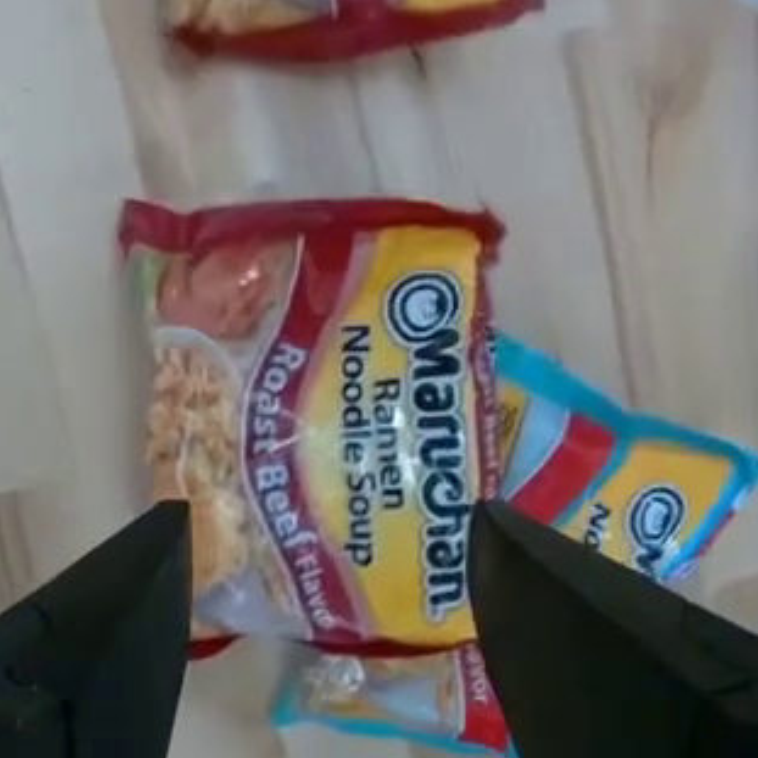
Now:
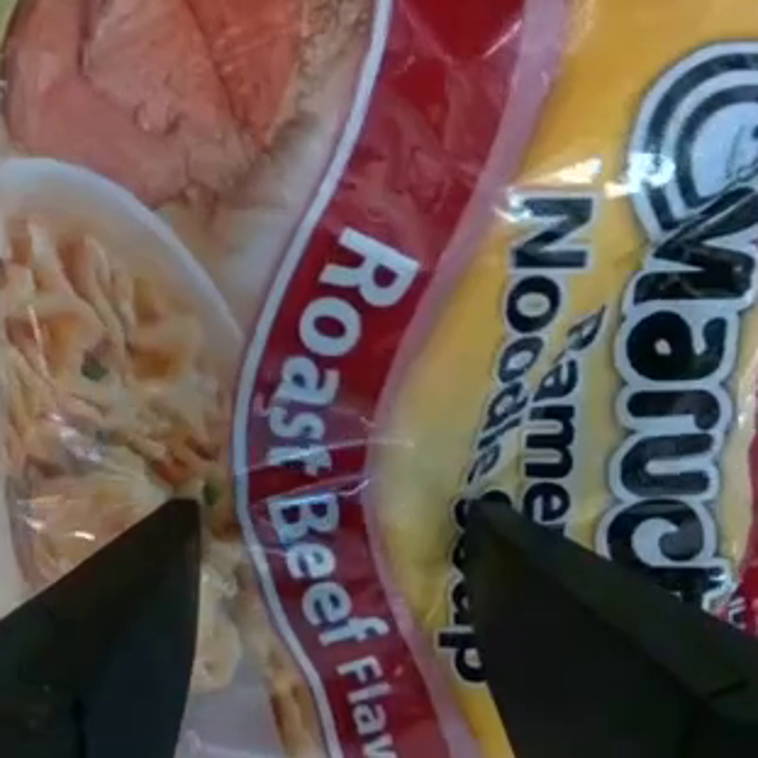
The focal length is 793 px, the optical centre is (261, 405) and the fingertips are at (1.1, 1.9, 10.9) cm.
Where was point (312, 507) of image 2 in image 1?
[275, 473]
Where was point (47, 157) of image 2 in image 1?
[177, 325]
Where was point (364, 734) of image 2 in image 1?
[309, 594]
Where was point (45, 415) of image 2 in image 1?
[168, 428]
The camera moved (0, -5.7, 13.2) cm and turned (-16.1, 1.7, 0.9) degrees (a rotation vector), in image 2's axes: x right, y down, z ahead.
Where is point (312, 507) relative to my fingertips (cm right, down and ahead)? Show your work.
In image 1: (275, 473)
Lens distortion: small
With the camera's turn undone = (275, 473) rotated by (16.1, -1.7, -0.9) degrees = (251, 248)
Shift in y = 248 - 507 = -259 px
Pixels from centre = 248 - 405 = -157 px
Depth = (focal length * move down - pixels from centre * move ahead) / shift = (793 * (-5.7) - (-157) * 13.2) / (-259) = (-4520.1 - (-2072.4)) / (-259) = -2447.7 / (-259) = 9.5 cm
Right of the camera = (x - centre x) * depth / focal length = (312 - 261) * 9.5 / 793 = 0.6 cm
Down from the camera = (y - centre y) * depth / focal length = (507 - 405) * 9.5 / 793 = 1.2 cm
Offset = (right, down, depth) - fingertips = (0.6, 1.2, 9.5) - (1.1, 1.9, 10.9) = (-0.5, -0.7, -1.4) cm
Is that point where the fingertips would close? maybe
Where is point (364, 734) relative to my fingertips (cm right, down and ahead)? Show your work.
In image 1: (309, 594)
Lens distortion: small
With the camera's turn undone = (309, 594) rotated by (16.1, -1.7, -0.9) degrees = (285, 367)
Shift in y = 367 - 734 = -367 px
Pixels from centre = 367 - 405 = -38 px
Depth = (focal length * move down - pixels from centre * move ahead) / shift = (793 * (-5.7) - (-38) * 13.2) / (-367) = (-4520.1 - (-501.6)) / (-367) = -4018.5 / (-367) = 10.9 cm
Right of the camera = (x - centre x) * depth / focal length = (364 - 261) * 10.9 / 793 = 1.4 cm
Down from the camera = (y - centre y) * depth / focal length = (734 - 405) * 10.9 / 793 = 4.5 cm
Offset = (right, down, depth) - fingertips = (1.4, 4.5, 10.9) - (1.1, 1.9, 10.9) = (0.3, 2.6, 0.0) cm
Is that point where the fingertips would close? no
